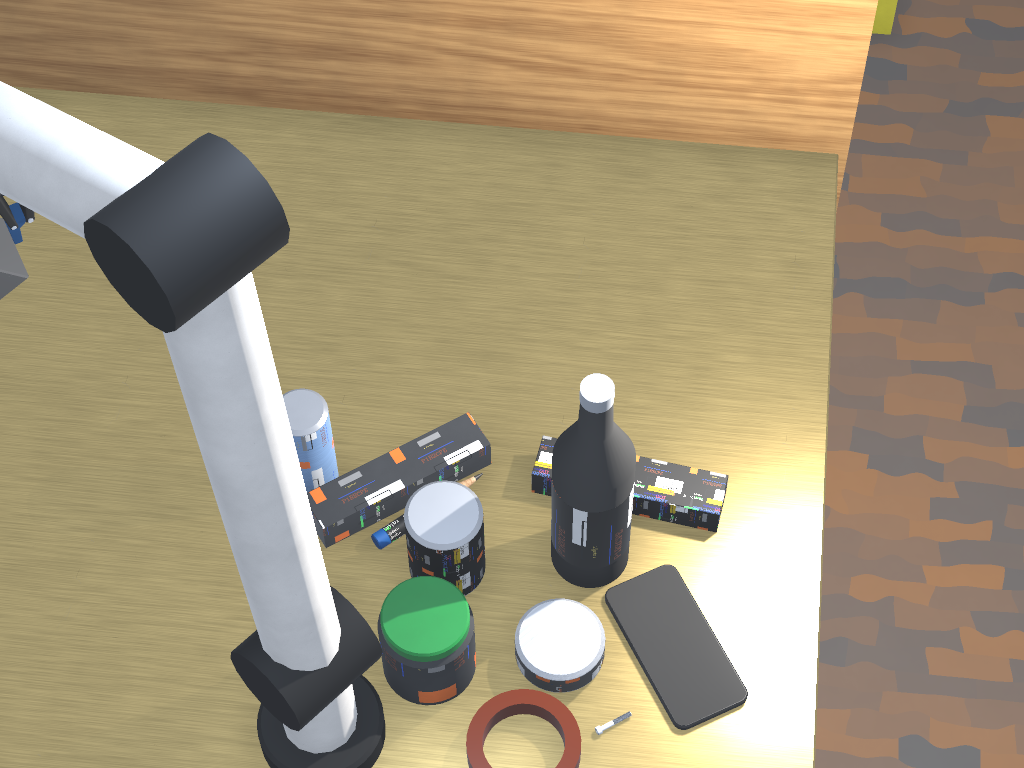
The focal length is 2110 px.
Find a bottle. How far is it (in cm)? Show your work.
Pixel: (592, 491)
Opposite edges: (552, 479), (634, 481)
Apparent span = sqrt((634 - 552)^2 + (481 - 479)^2) = 82 px
Real span: about 7.4 cm
Depth = focal length * real span / apparent span = 2110 * 7.4 / 82 = 190.4 cm
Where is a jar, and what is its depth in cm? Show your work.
Pixel: (427, 640)
Opposite edges: (423, 576), (430, 704)
Apparent span = sqrt((430 - 423)^2 + (704 - 576)^2) = 128 px
Real span: about 12.5 cm
Depth = focal length * real span / apparent span = 2110 * 12.5 / 128 = 206.1 cm
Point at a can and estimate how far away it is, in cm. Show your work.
Pixel: (559, 645)
Opposite edges: (560, 599), (560, 692)
Apparent span = 692 - 599 = 93 px
Real span: about 8.8 cm
Depth = focal length * real span / apparent span = 2110 * 8.8 / 93 = 199.7 cm
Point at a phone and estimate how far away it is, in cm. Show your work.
Pixel: (676, 647)
Opposite edges: (637, 576), (715, 716)
Apparent span = sqrt((715 - 637)^2 + (716 - 576)^2) = 160 px
Real span: about 15.9 cm
Depth = focal length * real span / apparent span = 2110 * 15.9 / 160 = 209.7 cm
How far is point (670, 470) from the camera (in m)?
2.074
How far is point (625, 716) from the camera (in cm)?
196.9
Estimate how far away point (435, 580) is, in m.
1.934
